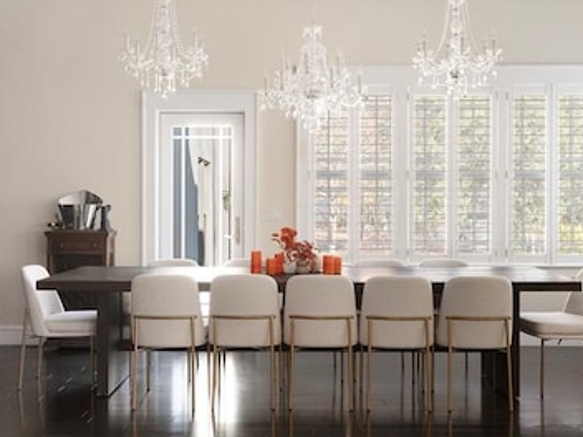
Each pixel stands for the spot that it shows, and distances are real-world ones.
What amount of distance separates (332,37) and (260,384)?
3.31 meters

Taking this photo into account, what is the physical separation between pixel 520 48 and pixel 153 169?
3491 mm

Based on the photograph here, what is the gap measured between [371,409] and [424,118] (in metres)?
3.25

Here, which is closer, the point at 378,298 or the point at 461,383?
the point at 378,298

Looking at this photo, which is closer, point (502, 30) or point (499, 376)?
point (499, 376)

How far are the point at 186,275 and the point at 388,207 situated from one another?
9.27ft

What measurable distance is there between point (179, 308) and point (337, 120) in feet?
10.2

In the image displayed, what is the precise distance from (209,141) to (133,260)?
4.22 ft

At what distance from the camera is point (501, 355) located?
566cm

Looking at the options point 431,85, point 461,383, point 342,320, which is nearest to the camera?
point 342,320

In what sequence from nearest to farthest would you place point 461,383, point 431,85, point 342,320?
point 342,320 < point 461,383 < point 431,85

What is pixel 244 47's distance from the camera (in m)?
7.58

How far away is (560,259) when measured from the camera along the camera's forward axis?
7.63 metres

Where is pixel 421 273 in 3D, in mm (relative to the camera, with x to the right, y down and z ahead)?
(904, 385, 5894)

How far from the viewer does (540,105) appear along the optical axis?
299 inches

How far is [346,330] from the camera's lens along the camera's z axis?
5103 mm

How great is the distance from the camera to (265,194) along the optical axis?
7672mm

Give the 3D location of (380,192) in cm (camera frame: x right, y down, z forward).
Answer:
(80, -23, 765)

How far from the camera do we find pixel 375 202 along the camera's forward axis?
25.1 ft

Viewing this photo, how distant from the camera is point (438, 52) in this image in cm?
746

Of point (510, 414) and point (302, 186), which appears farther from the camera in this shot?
point (302, 186)

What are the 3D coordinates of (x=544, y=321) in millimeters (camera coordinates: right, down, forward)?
(1668, 682, 5613)

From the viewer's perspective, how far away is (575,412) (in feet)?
17.0
